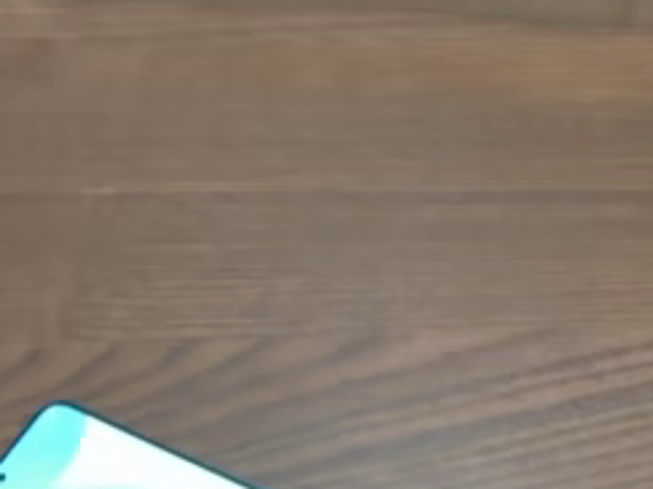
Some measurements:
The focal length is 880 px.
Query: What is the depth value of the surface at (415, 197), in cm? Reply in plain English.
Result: The camera is 45.8 centimetres from the surface at (415, 197).
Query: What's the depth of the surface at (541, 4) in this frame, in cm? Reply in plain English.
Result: Roughly 58.0 centimetres from the viewpoint.
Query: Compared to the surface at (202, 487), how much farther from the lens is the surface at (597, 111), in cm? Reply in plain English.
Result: 20.2 centimetres, approximately.
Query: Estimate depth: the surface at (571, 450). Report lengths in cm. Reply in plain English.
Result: Roughly 36.2 centimetres.
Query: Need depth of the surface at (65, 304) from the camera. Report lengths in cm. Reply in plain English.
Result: It's about 38.9 centimetres away.
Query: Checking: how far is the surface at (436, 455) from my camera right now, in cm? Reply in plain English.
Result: I'd say 35.6 centimetres.
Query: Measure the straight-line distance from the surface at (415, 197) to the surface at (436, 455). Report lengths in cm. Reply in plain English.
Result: Roughly 15.2 centimetres in a straight line.
